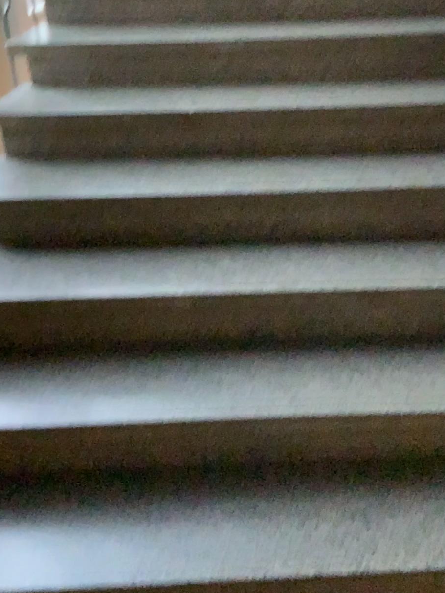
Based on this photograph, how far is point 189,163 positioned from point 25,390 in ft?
2.88

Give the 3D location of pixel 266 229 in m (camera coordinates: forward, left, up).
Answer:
(2.27, -0.13, 0.19)

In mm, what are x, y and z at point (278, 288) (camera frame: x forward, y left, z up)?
(2010, -142, 22)

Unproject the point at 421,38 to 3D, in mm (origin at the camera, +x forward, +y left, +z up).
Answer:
(2551, -666, 865)

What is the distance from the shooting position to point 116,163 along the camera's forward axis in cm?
244

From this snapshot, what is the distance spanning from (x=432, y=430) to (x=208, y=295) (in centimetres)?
64

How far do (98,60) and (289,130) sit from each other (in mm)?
734

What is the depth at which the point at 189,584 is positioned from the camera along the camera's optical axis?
1653 mm

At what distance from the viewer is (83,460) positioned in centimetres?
189

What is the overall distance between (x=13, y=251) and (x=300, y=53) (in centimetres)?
116

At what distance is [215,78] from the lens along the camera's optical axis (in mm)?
2660

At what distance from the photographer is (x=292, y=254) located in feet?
7.10

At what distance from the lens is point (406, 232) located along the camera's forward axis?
2.24 meters

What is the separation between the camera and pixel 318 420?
1.82 meters

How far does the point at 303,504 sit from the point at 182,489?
276 mm

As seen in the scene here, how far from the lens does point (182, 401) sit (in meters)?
1.86

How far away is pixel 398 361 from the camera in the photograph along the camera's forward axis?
196 cm

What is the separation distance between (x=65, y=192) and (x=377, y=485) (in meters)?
1.19
